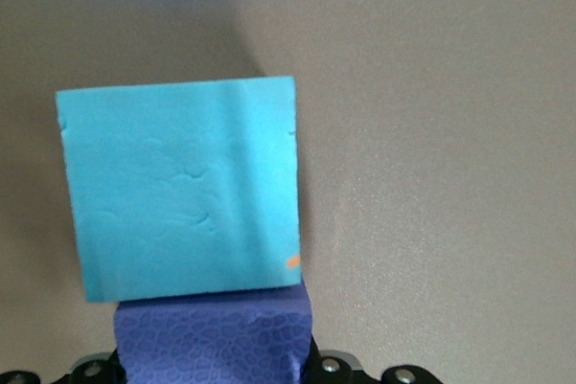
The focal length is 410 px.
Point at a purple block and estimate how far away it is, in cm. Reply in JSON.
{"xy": [215, 367], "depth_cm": 11.7}
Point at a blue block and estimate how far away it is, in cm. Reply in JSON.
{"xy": [184, 199], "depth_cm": 10.9}
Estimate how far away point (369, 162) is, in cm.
16.7
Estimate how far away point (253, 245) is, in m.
0.111
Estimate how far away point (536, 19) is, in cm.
15.5
